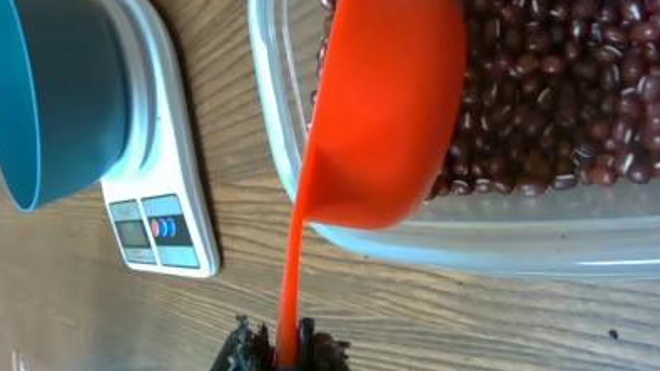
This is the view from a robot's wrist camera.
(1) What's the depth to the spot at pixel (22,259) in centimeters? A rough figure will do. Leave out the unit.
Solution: 89
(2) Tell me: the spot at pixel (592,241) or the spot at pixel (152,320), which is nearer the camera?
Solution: spot at pixel (592,241)
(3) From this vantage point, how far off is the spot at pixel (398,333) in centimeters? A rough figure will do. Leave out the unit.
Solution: 26
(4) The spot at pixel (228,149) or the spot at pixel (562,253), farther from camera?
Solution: spot at pixel (228,149)
